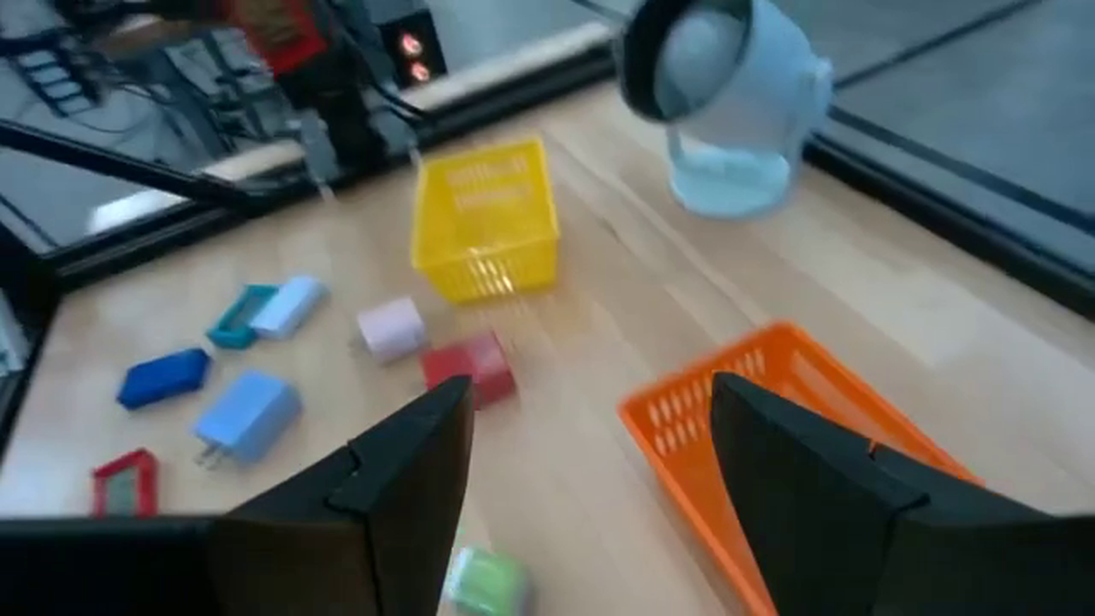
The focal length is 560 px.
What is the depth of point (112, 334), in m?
0.52
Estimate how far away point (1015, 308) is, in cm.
35.1
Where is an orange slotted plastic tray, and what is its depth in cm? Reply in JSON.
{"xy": [777, 358], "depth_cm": 31.3}
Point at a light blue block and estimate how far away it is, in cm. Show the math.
Location: (301, 291)
Endpoints: (263, 336), (313, 279)
Span in the image = sqrt((313 - 263)^2 + (336 - 279)^2) = 76 px
Physical span: about 6.3 cm
Depth = focal length * physical span / span in the image = 560 * 6.3 / 76 = 46.4 cm
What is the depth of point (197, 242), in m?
0.61
